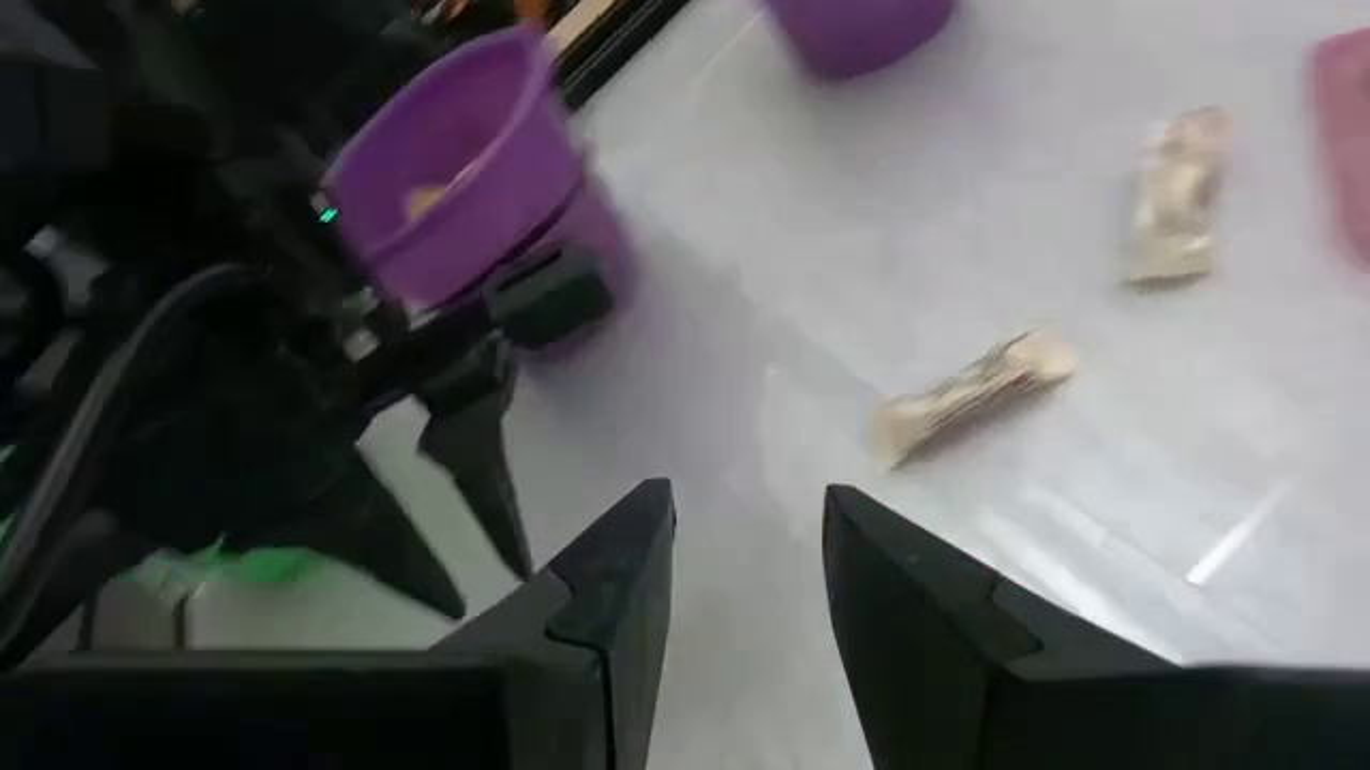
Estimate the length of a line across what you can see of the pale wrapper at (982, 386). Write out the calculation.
Actual span ≈ 8.3 cm
Edge pixels: (876, 441), (1065, 345)
Span in pixels = √((1065 - 876)² + (441 - 345)²) = 212 px
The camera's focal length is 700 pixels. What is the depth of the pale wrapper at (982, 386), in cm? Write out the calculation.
Distance = focal length · actual span / span in pixels = 700 · 8.3 / 212 = 27.4 cm
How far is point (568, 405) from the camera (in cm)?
40.4
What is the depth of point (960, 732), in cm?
6.4
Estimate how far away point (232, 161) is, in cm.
17.6
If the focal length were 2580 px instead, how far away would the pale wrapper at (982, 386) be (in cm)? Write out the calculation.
Distance = focal length · actual span / span in pixels = 2580 · 8.3 / 212 = 101.0 cm
